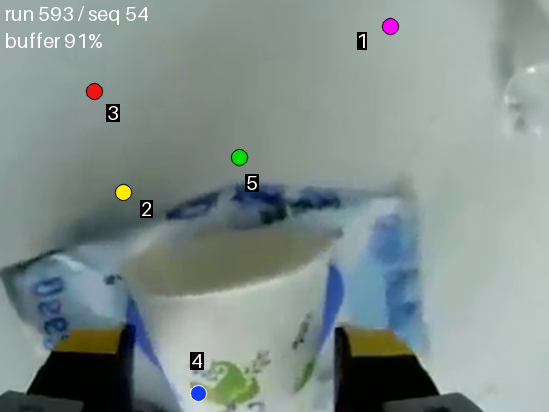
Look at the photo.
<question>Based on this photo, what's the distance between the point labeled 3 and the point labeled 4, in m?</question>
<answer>0.143 m</answer>
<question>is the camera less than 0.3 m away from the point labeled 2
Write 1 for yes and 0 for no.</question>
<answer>1</answer>
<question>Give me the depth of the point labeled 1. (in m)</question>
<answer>0.180 m</answer>
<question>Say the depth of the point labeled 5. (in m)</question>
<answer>0.156 m</answer>
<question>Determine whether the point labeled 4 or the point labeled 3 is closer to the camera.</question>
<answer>the point labeled 4</answer>
